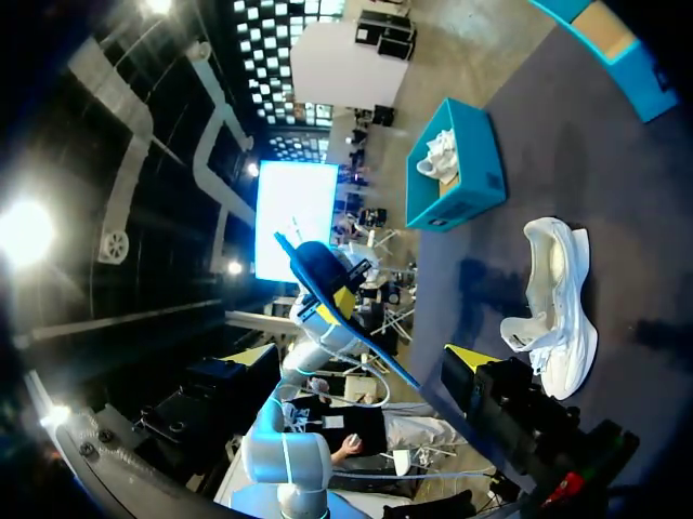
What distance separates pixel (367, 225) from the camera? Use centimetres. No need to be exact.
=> 500 cm.
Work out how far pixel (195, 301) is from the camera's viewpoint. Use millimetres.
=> About 4494 mm from the camera.
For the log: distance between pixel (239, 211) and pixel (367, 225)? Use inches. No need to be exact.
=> Looks like 153 in.
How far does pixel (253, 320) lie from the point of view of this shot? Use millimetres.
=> Maybe 5778 mm.
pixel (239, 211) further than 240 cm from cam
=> Yes.
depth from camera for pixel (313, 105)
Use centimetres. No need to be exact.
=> Around 524 cm.
